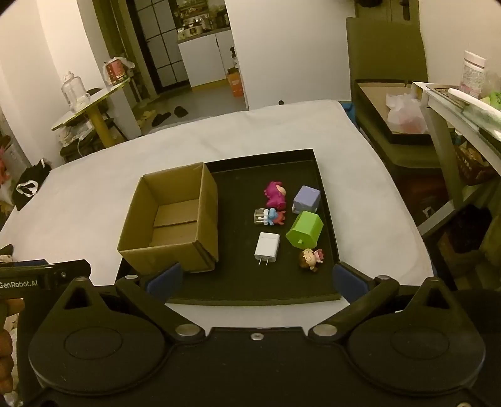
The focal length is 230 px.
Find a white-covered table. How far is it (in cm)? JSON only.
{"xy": [78, 194], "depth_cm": 66.3}
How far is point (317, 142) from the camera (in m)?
0.580
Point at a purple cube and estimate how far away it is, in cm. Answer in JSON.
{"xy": [307, 199], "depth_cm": 39.8}
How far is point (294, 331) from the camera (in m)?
0.056
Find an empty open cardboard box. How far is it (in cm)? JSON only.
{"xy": [171, 219], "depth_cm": 46.3}
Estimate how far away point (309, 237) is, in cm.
34.9
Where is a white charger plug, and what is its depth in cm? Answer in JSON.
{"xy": [267, 246], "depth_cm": 37.8}
